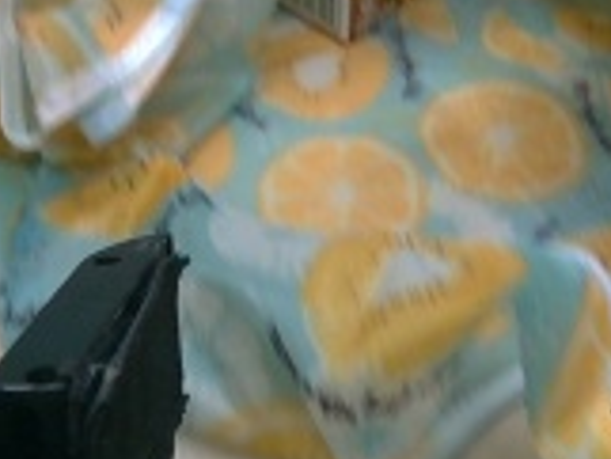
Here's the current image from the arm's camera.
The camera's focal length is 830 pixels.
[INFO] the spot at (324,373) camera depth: 170 mm.
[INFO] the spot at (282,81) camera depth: 278 mm.
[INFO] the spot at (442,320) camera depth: 163 mm.
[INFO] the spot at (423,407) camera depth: 172 mm.
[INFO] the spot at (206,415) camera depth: 195 mm.
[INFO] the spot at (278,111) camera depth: 269 mm.
